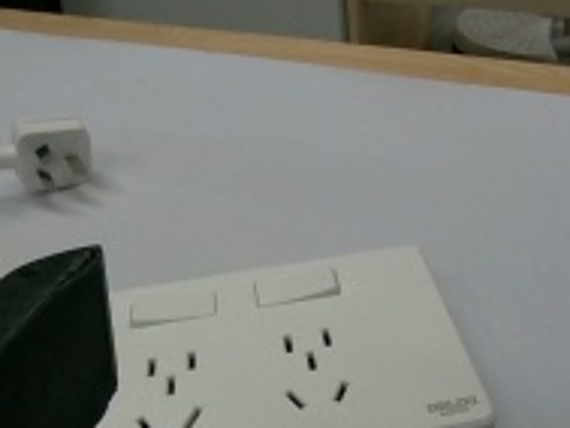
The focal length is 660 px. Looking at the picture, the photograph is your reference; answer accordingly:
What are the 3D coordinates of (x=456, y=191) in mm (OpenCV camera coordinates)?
(85, -11, 317)

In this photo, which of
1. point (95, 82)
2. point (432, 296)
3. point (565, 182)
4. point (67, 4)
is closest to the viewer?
point (432, 296)

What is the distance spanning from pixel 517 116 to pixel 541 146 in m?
0.037

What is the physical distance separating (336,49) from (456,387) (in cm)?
39.6

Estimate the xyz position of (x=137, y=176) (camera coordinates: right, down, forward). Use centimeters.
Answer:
(-7.8, -2.0, 36.0)

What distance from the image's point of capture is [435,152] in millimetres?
350

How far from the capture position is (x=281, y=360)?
0.677ft

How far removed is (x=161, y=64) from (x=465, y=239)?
0.297 m

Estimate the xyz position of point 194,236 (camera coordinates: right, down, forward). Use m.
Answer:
(-0.041, 0.011, 0.308)

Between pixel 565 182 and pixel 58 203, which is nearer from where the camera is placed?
pixel 565 182

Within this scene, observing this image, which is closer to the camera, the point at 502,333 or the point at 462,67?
the point at 502,333

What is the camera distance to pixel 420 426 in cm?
18.1

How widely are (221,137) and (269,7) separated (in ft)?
4.291

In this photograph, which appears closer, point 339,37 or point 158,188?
point 158,188

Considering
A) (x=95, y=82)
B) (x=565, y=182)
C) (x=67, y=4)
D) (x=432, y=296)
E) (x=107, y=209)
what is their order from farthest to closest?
(x=67, y=4), (x=95, y=82), (x=107, y=209), (x=565, y=182), (x=432, y=296)

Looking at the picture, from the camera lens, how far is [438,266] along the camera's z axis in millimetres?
271

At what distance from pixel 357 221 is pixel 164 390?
134 millimetres

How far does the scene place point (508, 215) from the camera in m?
0.295

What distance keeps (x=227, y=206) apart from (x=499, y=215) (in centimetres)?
13.0

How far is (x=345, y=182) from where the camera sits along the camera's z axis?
33.5cm

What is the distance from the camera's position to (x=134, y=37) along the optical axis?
0.611 meters

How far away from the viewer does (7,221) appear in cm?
33.7

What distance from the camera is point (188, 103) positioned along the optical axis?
17.05 inches
